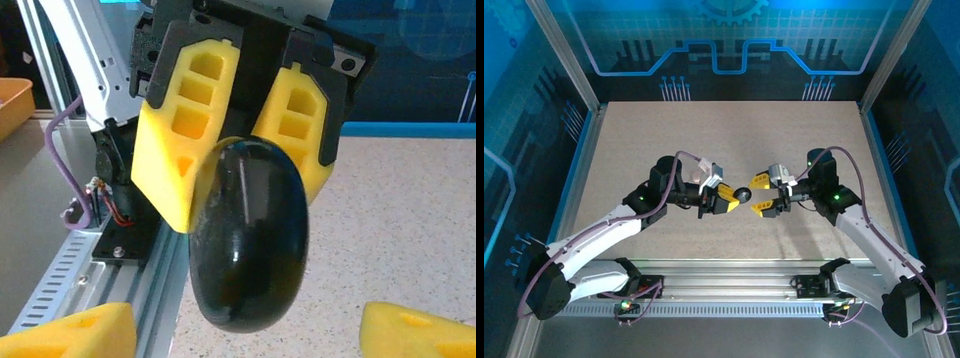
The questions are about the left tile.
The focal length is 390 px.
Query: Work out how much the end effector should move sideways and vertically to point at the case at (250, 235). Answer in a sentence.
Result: Pointing the fingers straight at the case at (250, 235) calls for a shift of 0.1 cm right and 2.5 cm up.
